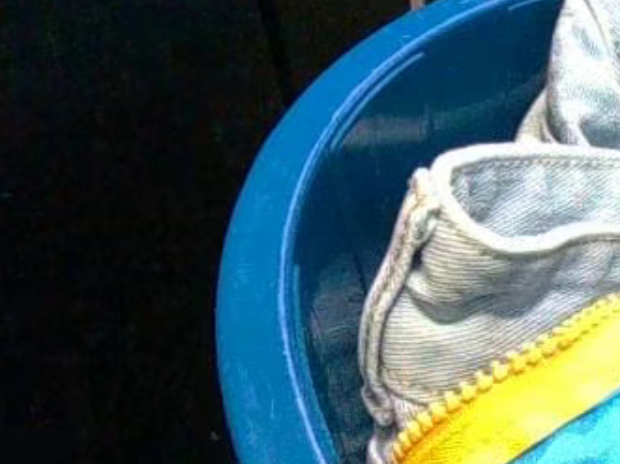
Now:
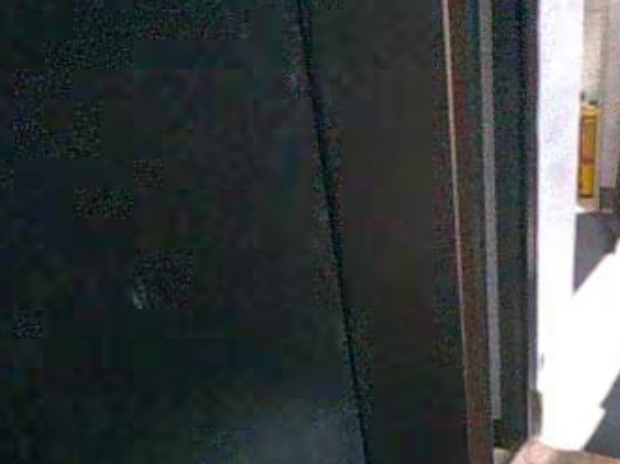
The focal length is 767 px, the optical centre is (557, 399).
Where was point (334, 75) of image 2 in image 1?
out of view
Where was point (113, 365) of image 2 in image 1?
out of view
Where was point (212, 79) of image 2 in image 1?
out of view
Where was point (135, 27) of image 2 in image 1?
out of view
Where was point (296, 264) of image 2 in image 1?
out of view
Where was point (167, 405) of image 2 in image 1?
out of view
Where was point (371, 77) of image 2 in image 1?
out of view
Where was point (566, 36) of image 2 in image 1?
out of view
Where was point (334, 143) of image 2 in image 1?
out of view
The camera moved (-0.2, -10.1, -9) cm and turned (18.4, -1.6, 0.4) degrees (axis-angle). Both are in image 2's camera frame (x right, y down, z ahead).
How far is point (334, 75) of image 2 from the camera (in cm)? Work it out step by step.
Same point in image 1: out of view, so can't triangulate
Estimated depth ≈ 24.5 cm
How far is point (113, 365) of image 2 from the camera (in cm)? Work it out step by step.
Same point in image 1: out of view, so can't triangulate
Estimated depth ≈ 17.7 cm
